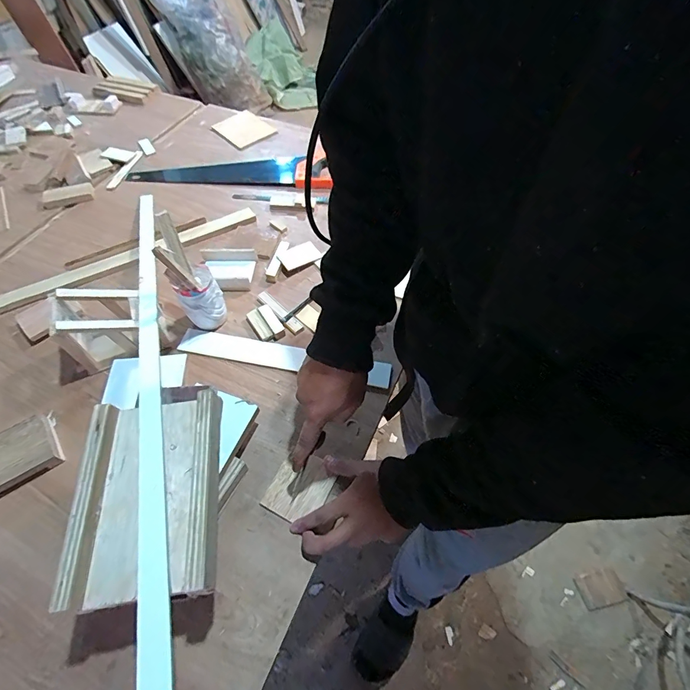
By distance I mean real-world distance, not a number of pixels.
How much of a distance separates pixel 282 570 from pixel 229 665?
10.0cm

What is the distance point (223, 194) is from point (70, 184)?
33.5cm

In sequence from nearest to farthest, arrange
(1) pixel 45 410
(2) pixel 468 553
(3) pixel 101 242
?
(1) pixel 45 410 → (2) pixel 468 553 → (3) pixel 101 242

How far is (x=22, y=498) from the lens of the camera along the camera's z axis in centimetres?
49.9

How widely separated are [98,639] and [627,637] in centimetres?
126.6

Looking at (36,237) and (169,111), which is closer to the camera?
(36,237)

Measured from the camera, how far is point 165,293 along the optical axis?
67.7cm

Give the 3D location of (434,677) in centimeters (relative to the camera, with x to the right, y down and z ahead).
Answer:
(22.4, 83.0, 96.2)

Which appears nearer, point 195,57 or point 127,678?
point 127,678

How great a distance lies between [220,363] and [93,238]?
41.6 cm

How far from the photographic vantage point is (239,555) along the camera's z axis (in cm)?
46.4

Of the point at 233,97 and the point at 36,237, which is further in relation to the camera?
the point at 233,97

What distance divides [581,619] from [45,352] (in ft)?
4.601

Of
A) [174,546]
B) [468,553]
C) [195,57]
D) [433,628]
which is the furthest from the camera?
[195,57]

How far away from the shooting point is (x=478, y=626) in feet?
3.357

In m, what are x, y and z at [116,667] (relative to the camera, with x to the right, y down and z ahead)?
(-0.243, 0.343, 0.409)

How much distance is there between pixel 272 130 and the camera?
0.976m

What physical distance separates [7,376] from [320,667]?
970 mm

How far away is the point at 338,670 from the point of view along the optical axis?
0.968m

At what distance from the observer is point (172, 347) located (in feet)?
2.046

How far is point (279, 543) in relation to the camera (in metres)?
0.470

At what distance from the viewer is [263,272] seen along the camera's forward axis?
0.714 metres

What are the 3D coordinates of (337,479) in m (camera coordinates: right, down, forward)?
(-0.010, 0.178, 0.507)
